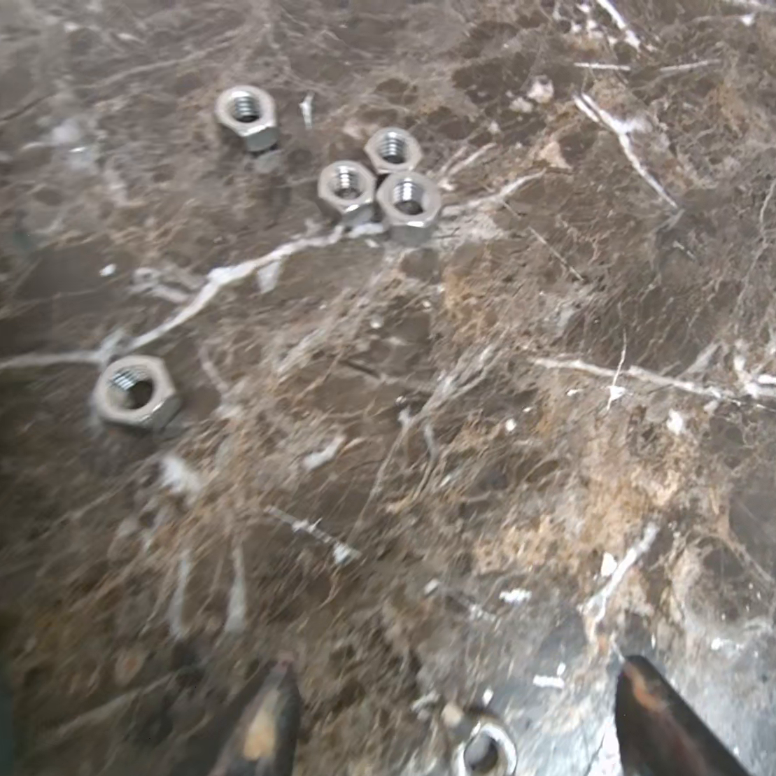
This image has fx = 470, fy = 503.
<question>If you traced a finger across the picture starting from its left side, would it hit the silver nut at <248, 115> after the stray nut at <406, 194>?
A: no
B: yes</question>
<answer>A</answer>
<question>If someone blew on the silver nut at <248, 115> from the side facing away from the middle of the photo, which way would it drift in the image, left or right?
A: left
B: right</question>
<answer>B</answer>
